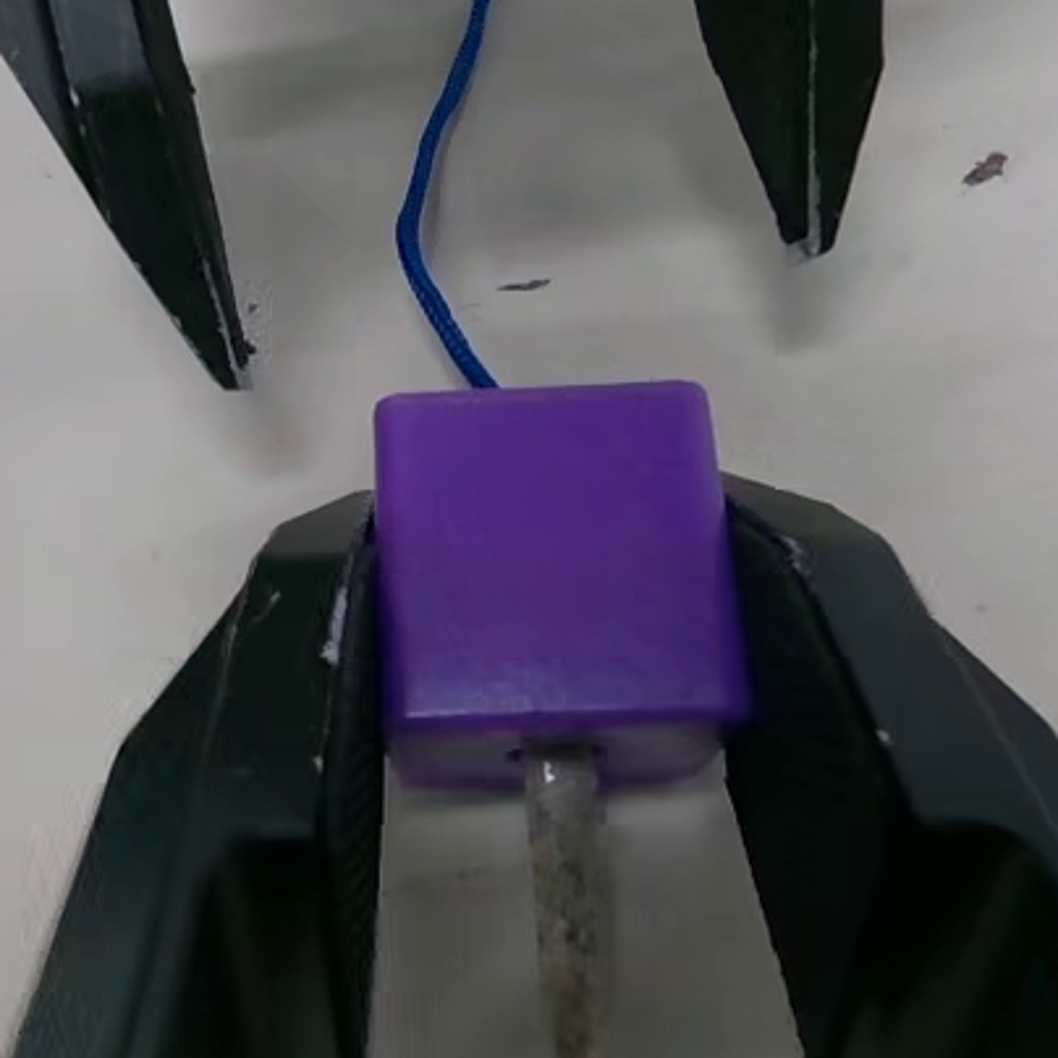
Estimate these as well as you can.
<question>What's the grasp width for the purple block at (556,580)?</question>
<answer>Something like 2.8cm.</answer>
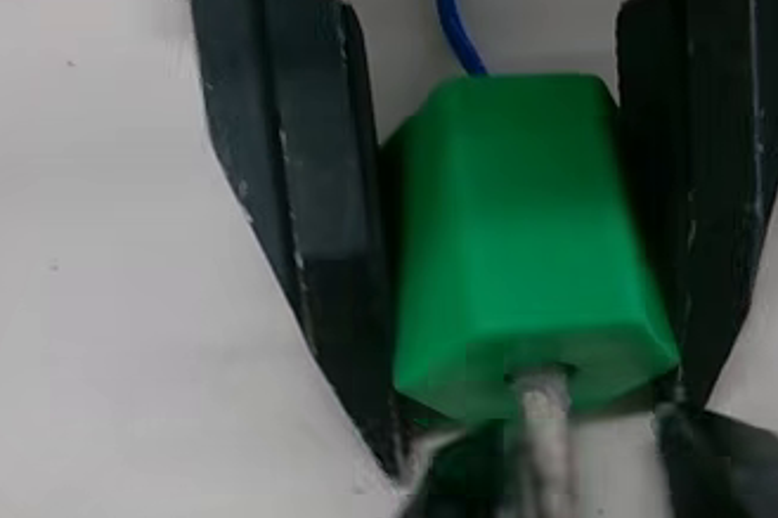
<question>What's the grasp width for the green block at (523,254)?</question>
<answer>Something like 2.5cm.</answer>
